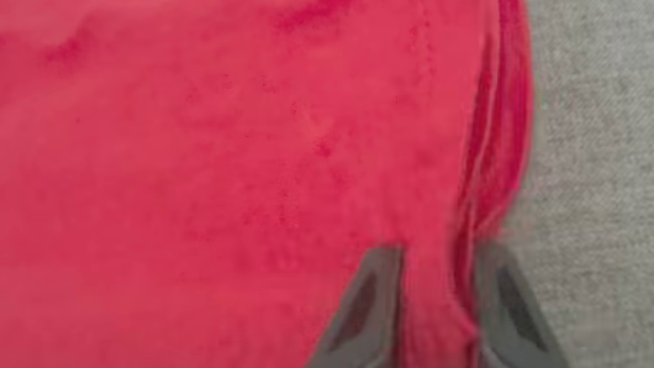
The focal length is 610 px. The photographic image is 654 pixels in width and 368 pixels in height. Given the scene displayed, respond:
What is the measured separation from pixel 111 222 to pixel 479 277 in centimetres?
7.3

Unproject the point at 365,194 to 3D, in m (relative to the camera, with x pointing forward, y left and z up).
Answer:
(0.110, -0.007, -0.002)

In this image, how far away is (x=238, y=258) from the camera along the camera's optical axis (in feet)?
0.372

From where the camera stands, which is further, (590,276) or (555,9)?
(555,9)

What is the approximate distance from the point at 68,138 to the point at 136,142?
1.5cm

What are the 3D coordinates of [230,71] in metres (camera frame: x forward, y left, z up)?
(0.135, 0.019, 0.023)

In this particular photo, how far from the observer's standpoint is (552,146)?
0.108 m

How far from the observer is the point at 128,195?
127 mm

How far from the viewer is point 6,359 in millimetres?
121

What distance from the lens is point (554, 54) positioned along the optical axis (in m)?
0.119

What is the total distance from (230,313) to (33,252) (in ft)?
0.145

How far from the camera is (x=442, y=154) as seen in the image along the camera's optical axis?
0.107 m

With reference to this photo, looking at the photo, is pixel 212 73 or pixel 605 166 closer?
pixel 605 166

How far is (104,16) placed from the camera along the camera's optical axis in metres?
0.149

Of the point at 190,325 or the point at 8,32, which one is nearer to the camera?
the point at 190,325

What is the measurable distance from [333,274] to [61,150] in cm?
6.6

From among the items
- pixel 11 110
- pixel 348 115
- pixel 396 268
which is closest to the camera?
pixel 396 268

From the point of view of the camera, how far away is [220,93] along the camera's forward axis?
13.3cm

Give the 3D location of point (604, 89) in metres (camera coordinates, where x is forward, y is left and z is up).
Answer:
(0.110, -0.053, 0.019)

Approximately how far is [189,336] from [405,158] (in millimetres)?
49

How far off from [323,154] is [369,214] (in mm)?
17

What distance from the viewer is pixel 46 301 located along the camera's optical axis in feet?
0.399

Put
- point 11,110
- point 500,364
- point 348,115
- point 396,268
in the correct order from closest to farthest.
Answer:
1. point 500,364
2. point 396,268
3. point 348,115
4. point 11,110
